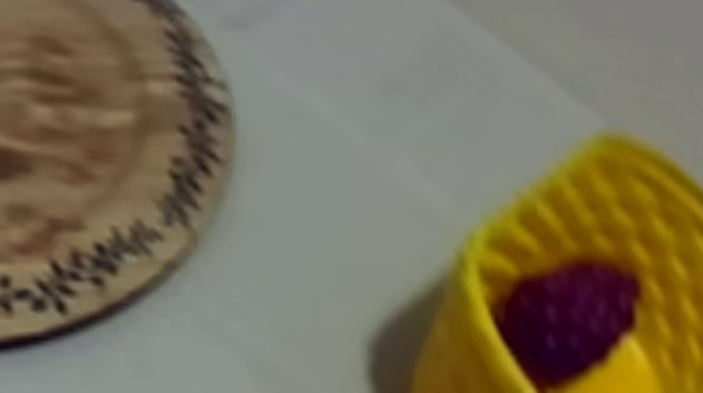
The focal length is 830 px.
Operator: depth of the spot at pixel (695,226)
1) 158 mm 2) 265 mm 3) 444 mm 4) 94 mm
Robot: 3
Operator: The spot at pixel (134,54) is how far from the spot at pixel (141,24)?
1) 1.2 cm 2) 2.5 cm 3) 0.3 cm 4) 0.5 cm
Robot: 2
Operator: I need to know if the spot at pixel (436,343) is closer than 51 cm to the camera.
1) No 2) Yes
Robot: 2
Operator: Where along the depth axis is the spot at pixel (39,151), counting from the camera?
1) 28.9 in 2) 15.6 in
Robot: 2
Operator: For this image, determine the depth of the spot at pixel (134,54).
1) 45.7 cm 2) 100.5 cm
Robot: 1
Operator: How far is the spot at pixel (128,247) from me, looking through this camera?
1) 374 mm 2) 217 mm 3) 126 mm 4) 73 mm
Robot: 1
